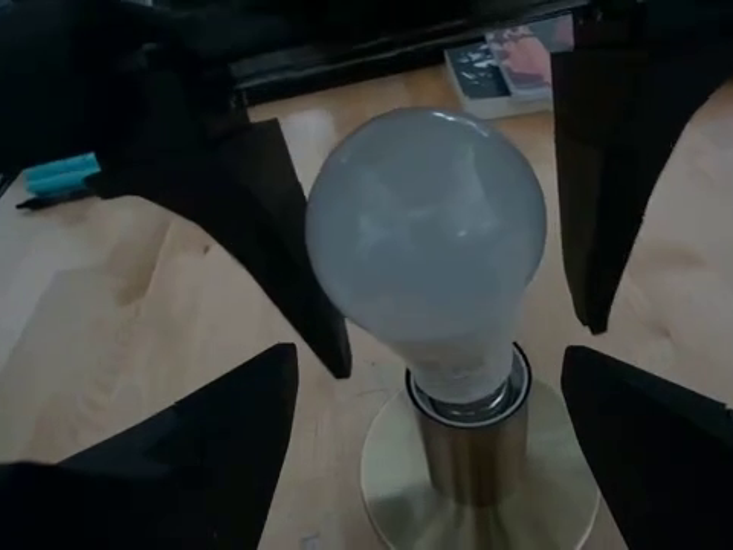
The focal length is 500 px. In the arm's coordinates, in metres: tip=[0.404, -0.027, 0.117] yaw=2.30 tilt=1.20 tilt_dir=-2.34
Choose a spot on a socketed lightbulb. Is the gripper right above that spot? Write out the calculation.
Socketed lightbulb: pixel (426, 231)
Spot straight below the gripper: below the image
Error right in the image ~ 0.004 m
Error up in the image ~ 0.018 m
Image right, in the arm's axes = (cos(yaw), sin(yaw)) = (cos(2.30), sin(2.30)) = (-0.666, 0.746)
Image up, in the arm's axes = (-sin(yaw), cos(yaw)) = (-0.746, -0.666)
Move = error right * image right + error up * image up = 0.004 * (-0.666, 0.746) + 0.018 * (-0.746, -0.666) = (-0.016, -0.009) m
New position = tip + move = (0.404, -0.027) + (-0.016, -0.009) = (0.388, -0.036) m
Length of the move = sqrt((-0.016)**2 + (-0.009)**2) = 0.018 m
Lined up (within 0.02 m)? 0.018 < 0.02, so yes
